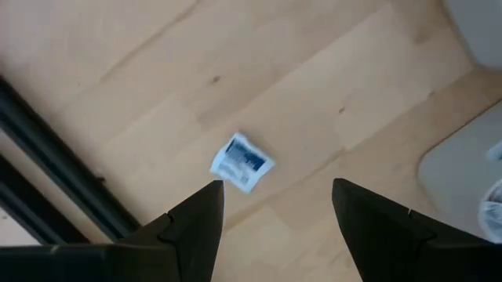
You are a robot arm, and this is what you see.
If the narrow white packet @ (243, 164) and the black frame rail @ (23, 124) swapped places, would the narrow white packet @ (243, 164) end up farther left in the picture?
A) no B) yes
B) yes
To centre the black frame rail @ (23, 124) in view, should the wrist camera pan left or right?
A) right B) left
B) left
